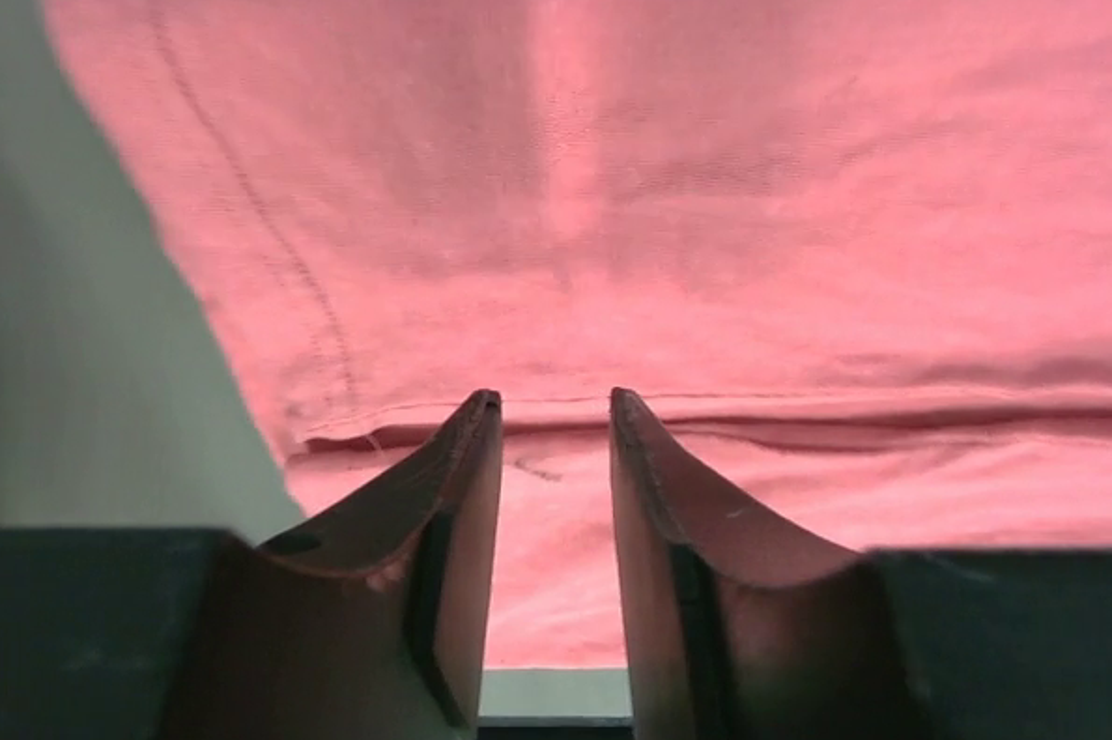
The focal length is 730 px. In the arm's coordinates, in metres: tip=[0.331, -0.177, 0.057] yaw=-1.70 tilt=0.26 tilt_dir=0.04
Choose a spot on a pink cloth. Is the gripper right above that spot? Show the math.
Pink cloth: at (785, 172)
Going straight down, the gripper lands at: (560, 304)
Gap right in the image ~ 0.048 m
Gap up in the image ~ 0.037 m
Image right, in the arm's axes = (cos(yaw), sin(yaw)) = (cos(-1.70), sin(-1.70)) = (-0.129, -0.992)
Image up, in the arm's axes = (-sin(yaw), cos(yaw)) = (0.992, -0.129)
Move = gap right * image right + gap up * image up = 0.048 * (-0.129, -0.992) + 0.037 * (0.992, -0.129) = (0.031, -0.052) m
Target = tip + move = (0.331, -0.177) + (0.031, -0.052) = (0.362, -0.229) m
Length of the move = sqrt(0.031**2 + (-0.052)**2) = 0.061 m
Lined up (within 0.02 m)? 0.061 >= 0.02, so no
